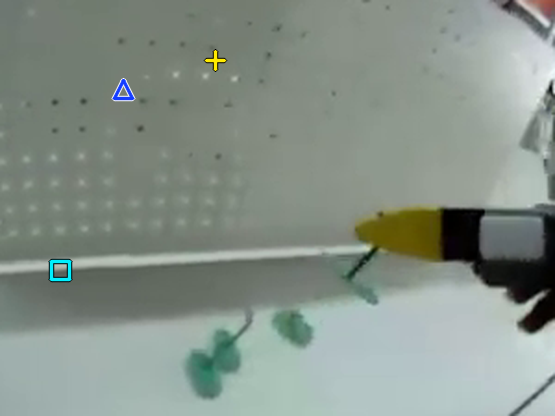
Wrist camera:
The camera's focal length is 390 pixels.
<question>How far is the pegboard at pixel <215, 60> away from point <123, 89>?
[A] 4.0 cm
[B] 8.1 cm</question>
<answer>[B]</answer>
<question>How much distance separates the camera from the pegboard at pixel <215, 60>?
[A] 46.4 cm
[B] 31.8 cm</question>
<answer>[B]</answer>
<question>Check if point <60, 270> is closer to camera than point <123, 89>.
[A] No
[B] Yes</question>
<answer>[A]</answer>
